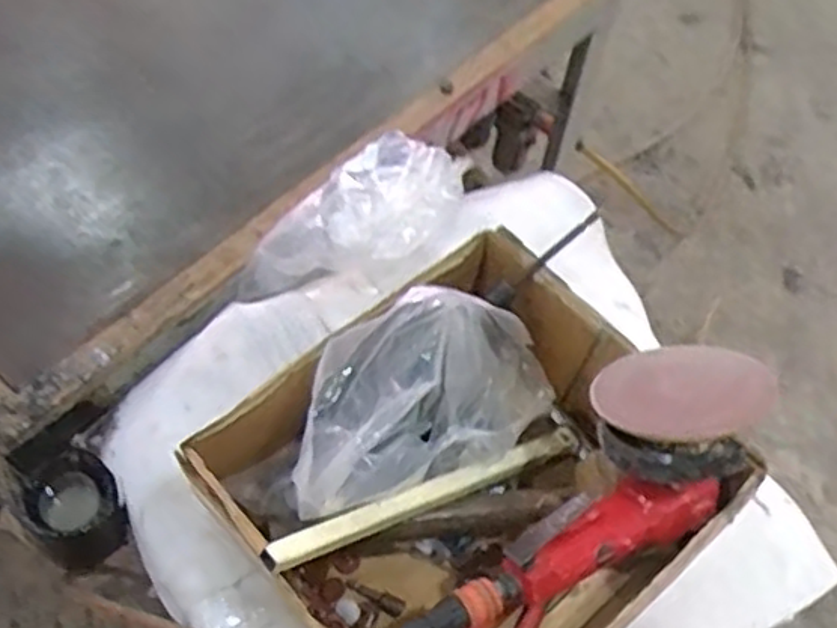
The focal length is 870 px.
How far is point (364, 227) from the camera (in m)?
0.795
